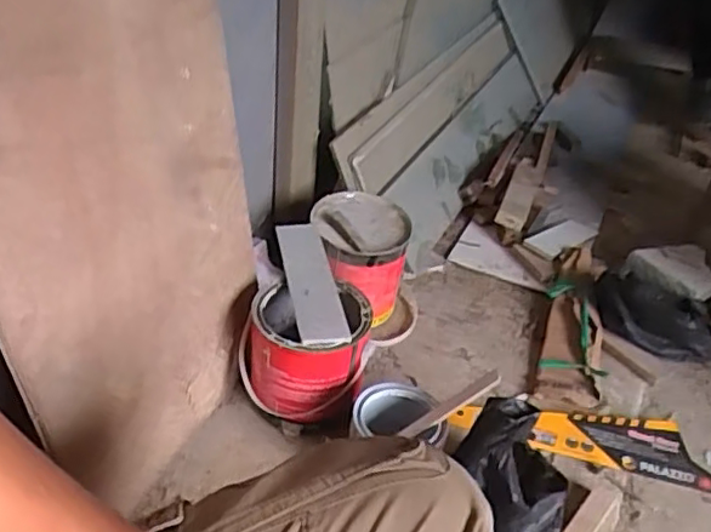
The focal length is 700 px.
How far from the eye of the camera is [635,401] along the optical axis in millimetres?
1003

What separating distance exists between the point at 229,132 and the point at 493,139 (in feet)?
2.797

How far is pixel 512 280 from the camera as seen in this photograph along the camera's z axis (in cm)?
121.7

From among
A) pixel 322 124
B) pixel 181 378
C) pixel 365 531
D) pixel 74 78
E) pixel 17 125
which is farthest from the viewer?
pixel 322 124

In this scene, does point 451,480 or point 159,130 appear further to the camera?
point 159,130

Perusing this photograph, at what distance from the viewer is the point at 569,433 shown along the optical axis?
943 mm

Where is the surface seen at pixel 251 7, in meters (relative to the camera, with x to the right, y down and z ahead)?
(-0.149, -0.369, 0.999)

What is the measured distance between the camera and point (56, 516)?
12.20 inches

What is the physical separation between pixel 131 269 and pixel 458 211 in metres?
0.779

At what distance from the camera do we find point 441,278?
121.2 centimetres

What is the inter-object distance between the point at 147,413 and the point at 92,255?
22.1cm

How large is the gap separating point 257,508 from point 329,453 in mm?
63

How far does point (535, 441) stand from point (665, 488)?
16.3 cm

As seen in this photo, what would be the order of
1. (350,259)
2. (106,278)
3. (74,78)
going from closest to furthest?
(74,78), (106,278), (350,259)

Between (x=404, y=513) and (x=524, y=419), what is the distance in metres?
0.421

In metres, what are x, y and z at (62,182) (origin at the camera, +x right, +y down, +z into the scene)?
(-0.254, -0.073, 0.592)

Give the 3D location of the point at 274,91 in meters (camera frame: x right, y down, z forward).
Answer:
(-0.122, -0.262, 1.049)

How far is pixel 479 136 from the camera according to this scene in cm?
147.7

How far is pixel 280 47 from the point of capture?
1.000 metres

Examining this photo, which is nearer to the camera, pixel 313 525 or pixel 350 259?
pixel 313 525

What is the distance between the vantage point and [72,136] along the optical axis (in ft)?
1.955

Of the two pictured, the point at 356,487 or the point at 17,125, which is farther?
the point at 17,125

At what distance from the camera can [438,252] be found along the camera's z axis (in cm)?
127.5
